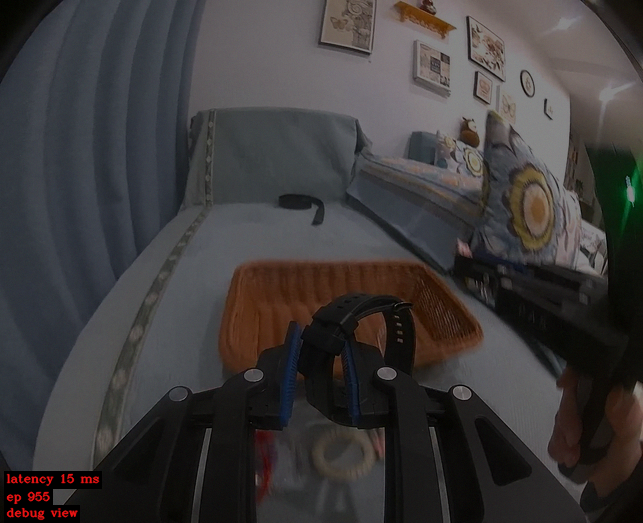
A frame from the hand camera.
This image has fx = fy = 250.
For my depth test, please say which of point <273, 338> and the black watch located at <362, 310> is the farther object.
point <273, 338>
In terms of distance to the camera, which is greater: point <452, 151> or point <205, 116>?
point <452, 151>
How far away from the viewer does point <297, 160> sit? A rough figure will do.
about 1.04 meters
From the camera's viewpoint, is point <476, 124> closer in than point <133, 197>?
nope
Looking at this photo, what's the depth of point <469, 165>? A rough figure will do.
about 1.12 meters
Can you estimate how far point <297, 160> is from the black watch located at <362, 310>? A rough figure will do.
about 1.06 meters
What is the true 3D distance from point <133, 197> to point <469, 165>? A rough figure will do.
about 1.53 meters
